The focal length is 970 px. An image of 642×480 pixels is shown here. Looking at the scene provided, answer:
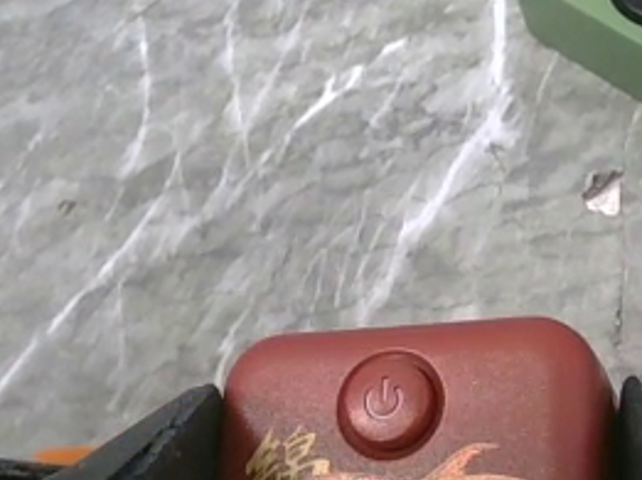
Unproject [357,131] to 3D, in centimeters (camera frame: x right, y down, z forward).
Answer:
(1.3, -3.7, 33.7)

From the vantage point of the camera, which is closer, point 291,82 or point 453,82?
point 453,82

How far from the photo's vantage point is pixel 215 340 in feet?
1.061

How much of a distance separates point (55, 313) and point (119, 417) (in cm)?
5.7

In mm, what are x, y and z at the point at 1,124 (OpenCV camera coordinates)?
(-134, -48, 436)

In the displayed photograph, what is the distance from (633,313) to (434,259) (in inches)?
2.58

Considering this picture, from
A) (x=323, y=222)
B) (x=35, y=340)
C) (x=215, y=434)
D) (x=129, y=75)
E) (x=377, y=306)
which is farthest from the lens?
(x=129, y=75)

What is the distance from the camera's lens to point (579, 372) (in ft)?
0.416

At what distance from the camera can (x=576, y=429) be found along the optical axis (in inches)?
4.83

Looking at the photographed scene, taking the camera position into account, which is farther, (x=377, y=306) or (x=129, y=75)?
(x=129, y=75)

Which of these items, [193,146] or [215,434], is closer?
[215,434]

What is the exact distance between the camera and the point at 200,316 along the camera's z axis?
1.089 feet

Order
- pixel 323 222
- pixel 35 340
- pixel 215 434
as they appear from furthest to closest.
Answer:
pixel 35 340
pixel 323 222
pixel 215 434

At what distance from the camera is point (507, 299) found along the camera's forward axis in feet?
0.915

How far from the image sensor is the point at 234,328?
32.2 centimetres

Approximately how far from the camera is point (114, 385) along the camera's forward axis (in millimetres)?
337

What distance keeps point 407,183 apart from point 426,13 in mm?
71

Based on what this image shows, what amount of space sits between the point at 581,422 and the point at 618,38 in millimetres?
170

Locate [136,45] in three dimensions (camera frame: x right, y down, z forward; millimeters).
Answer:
(-75, -80, 419)

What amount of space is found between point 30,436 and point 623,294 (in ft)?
0.677

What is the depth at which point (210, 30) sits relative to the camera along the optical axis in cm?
40.1

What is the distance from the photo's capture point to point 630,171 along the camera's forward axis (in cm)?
27.9
